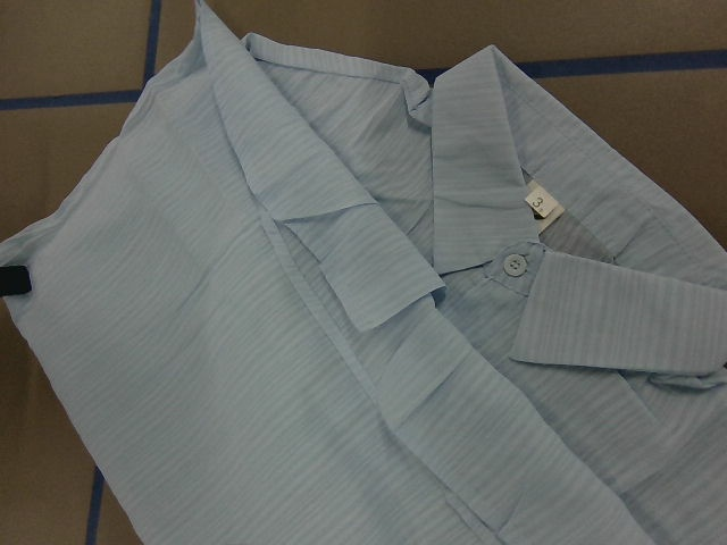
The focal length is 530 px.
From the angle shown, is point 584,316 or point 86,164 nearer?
point 584,316

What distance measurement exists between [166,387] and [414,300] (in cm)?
18.6

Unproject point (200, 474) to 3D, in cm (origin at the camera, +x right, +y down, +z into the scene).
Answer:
(-10.9, 13.4, 34.7)

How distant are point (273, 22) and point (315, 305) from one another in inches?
7.82

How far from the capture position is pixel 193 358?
1.168ft

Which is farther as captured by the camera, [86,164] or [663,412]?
[86,164]

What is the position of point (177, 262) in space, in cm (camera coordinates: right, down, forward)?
(-13.1, -0.6, 36.7)

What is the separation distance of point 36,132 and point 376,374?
33.8 centimetres

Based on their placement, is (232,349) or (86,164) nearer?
(232,349)

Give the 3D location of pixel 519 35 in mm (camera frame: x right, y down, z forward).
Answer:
(91, -139, 309)

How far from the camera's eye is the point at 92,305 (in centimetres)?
38.8

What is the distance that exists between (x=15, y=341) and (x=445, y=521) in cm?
35.1

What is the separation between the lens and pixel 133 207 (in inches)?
14.97

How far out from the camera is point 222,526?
34.0 centimetres

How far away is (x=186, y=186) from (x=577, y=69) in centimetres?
26.1

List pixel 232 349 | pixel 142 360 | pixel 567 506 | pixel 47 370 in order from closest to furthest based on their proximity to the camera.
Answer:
pixel 567 506 → pixel 232 349 → pixel 142 360 → pixel 47 370

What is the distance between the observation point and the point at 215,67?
0.357 meters

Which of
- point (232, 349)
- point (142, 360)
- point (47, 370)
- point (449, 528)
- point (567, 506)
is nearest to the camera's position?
point (567, 506)

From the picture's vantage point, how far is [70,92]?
412 mm

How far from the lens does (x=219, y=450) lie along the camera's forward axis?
0.345 m

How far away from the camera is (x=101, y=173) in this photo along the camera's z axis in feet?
1.284

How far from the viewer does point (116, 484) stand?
1.207ft

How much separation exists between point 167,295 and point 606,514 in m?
0.298
